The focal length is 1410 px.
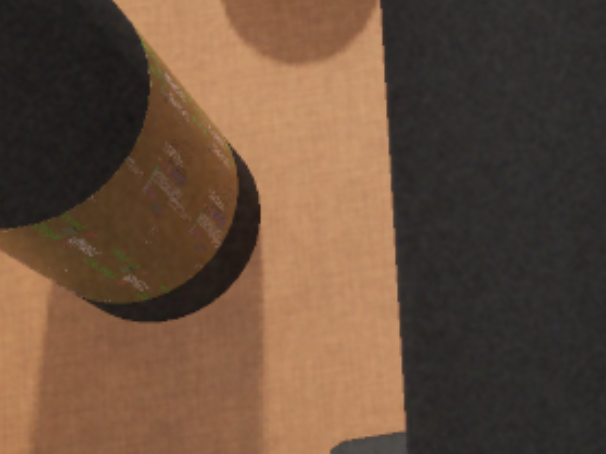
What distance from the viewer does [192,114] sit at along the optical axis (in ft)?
1.708

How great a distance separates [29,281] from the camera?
2.064 ft

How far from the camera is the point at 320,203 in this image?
0.612m

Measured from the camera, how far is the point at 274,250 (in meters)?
0.610
